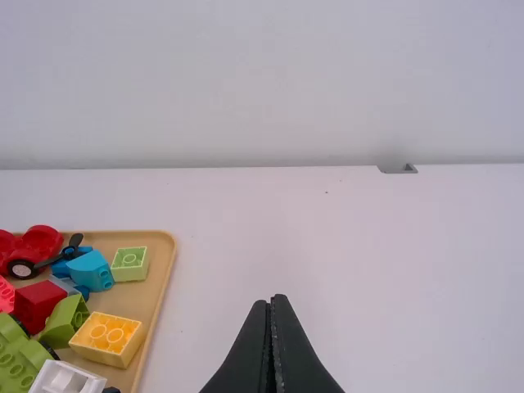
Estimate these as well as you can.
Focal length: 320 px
[request] Quick question, how long is the yellow block located at x=108, y=339 in cm? Round it.
[reply] ~5 centimeters
[request] I need to know which is nearer the camera, the red block located at x=37, y=299 or the lime green block located at x=129, y=265.
[reply] the red block
[request] In this picture, how far from the camera is the yellow block located at x=108, y=339 in cm? Round it.
[reply] ~26 centimeters
